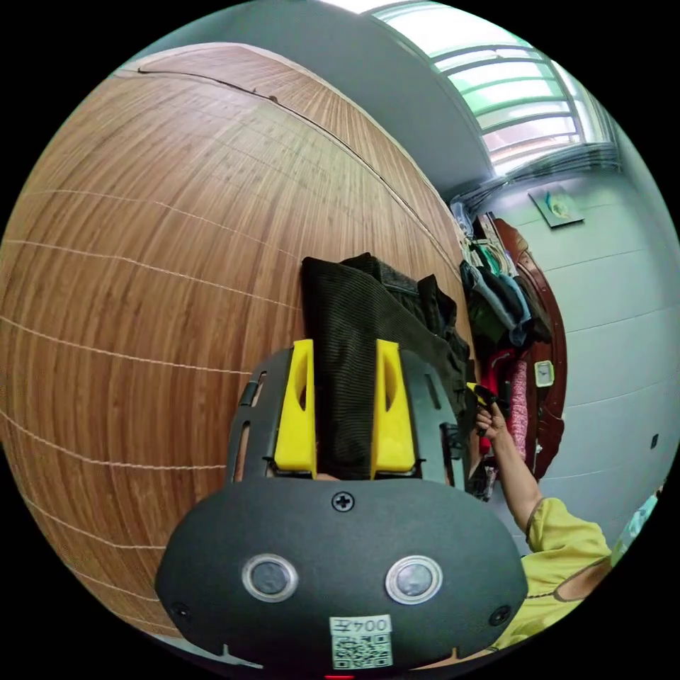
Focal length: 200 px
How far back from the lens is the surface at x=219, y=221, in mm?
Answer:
It's about 137 millimetres away.
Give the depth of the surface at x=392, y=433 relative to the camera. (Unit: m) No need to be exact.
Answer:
It's 0.07 metres away.
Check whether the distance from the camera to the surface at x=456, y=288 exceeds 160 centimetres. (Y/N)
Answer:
N
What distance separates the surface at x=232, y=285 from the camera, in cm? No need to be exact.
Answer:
I'd estimate 14 centimetres.
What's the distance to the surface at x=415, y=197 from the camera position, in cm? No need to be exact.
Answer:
About 58 centimetres.
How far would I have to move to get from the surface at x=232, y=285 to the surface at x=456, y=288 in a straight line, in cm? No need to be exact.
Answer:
Roughly 81 centimetres.
